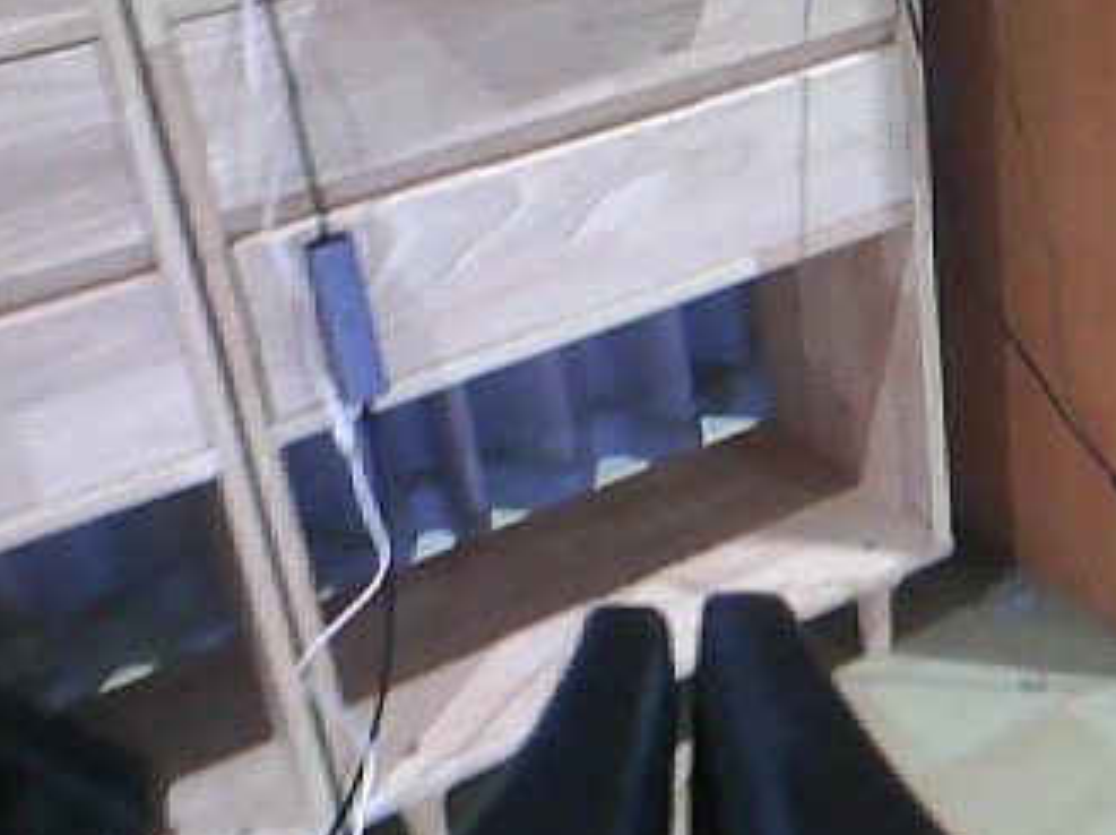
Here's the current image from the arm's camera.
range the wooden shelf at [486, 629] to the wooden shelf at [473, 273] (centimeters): 45.4
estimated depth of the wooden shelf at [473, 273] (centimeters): 121.7
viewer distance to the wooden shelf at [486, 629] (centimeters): 153.7
